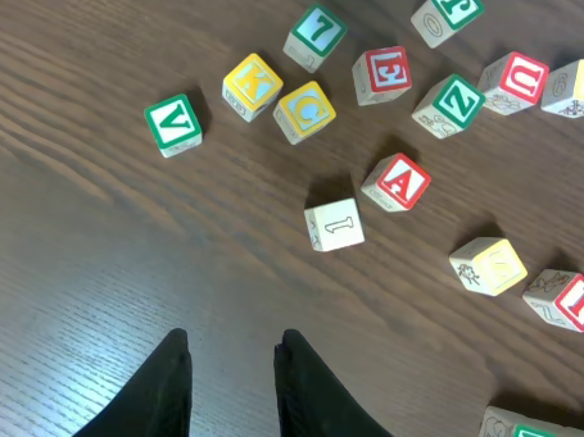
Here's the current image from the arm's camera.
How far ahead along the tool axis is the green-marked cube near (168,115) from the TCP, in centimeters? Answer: 20.3cm
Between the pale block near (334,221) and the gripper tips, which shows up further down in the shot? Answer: The gripper tips
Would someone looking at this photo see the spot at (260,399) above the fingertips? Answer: No
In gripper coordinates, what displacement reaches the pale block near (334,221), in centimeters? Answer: 6.9cm to the right, then 5.8cm down, then 17.4cm forward
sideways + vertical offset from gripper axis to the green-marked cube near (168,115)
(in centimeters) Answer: 4.0cm to the left, then 0.5cm up
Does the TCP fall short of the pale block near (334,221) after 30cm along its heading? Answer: No
